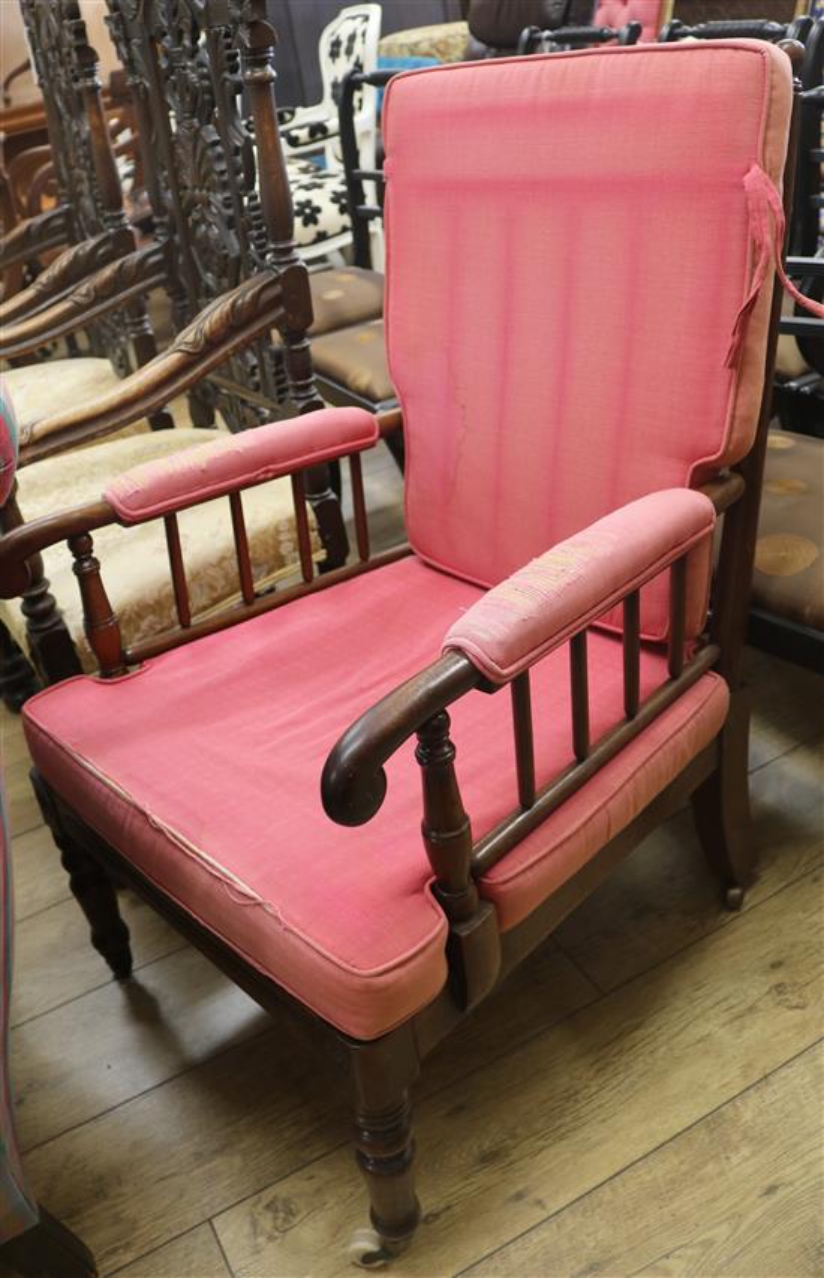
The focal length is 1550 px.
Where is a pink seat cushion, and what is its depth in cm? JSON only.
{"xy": [265, 757], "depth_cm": 151.1}
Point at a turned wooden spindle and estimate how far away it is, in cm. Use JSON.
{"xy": [445, 821], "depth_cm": 130.0}
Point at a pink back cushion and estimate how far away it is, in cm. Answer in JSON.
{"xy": [573, 288], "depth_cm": 157.9}
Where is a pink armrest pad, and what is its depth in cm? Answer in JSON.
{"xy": [238, 462], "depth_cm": 166.1}
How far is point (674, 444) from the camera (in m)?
1.526
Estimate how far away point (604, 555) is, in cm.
135.1
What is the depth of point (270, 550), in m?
1.962
